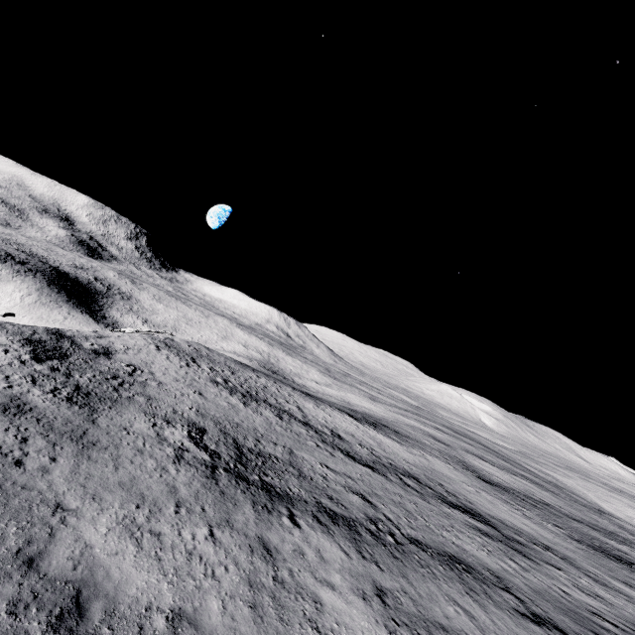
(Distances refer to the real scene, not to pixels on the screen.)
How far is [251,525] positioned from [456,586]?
30.9 ft

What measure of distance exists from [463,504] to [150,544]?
27.9m

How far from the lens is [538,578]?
59.7ft

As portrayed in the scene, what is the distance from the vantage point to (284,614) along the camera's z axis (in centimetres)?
890

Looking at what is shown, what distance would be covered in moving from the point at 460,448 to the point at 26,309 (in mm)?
103480

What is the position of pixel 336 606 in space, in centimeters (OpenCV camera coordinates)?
(60, 900, 988)

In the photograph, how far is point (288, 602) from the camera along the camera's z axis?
9.35 metres

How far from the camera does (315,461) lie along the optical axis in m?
23.0

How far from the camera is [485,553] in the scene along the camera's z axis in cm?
1884

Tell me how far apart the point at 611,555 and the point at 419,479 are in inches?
820

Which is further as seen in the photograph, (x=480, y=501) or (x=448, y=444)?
(x=448, y=444)

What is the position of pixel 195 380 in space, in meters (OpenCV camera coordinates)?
(-11.92, 6.18, 31.12)

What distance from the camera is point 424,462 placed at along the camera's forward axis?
38875 millimetres

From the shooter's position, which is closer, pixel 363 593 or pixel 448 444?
pixel 363 593

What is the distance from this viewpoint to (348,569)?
39.4ft

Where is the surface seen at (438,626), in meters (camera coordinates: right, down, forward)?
(4.10, 10.51, 10.80)

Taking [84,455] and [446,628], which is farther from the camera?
[84,455]

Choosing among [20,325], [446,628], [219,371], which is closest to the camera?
[446,628]

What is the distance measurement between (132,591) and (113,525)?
2456 mm

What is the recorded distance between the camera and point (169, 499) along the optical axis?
38.8 ft

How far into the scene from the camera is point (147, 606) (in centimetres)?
757

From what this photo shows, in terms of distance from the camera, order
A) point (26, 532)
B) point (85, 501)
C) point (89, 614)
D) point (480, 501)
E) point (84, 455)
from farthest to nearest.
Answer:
1. point (480, 501)
2. point (84, 455)
3. point (85, 501)
4. point (26, 532)
5. point (89, 614)

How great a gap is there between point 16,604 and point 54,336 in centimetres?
2500
